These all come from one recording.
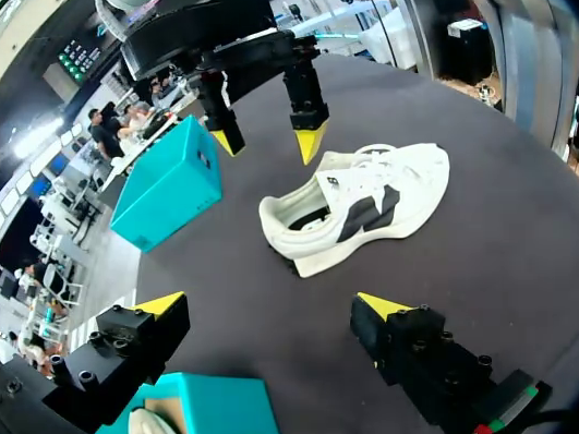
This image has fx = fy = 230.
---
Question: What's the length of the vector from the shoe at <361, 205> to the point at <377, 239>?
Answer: My estimate is 0.080 meters.

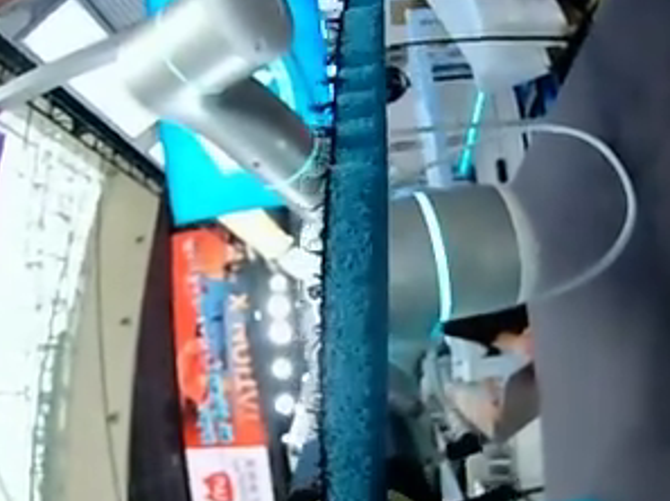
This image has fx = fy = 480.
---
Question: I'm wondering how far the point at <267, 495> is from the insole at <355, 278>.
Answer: It's about 6.481 meters.

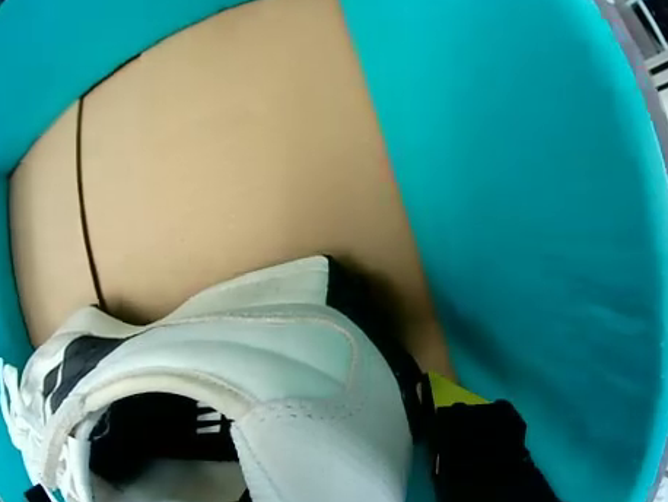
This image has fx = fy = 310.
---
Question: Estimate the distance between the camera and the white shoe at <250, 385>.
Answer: About 0.060 meters.

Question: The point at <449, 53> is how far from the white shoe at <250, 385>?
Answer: About 0.092 meters apart.

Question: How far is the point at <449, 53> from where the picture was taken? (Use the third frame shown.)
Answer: The camera is 0.063 meters from the point at <449, 53>.

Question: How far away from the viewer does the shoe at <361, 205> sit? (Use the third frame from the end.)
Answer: The shoe at <361, 205> sits about 0.259 meters away.

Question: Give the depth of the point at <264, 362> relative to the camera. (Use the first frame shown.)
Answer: Roughly 0.274 meters from the viewpoint.

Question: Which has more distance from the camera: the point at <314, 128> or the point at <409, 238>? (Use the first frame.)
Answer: the point at <409, 238>

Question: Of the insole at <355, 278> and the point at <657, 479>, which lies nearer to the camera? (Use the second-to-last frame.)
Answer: Pretty sure it's the insole at <355, 278>.

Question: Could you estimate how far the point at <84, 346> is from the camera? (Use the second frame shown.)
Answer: About 5.023 meters.

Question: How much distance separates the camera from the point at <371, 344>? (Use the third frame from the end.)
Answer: Approximately 0.082 meters.

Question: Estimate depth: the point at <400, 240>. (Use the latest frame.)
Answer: Looks like 0.158 meters.

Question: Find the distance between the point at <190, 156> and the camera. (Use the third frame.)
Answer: Maybe 0.159 meters.

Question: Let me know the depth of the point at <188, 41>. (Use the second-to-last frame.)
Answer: I'd estimate 0.412 meters.

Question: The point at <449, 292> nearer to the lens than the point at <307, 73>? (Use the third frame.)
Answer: Yes

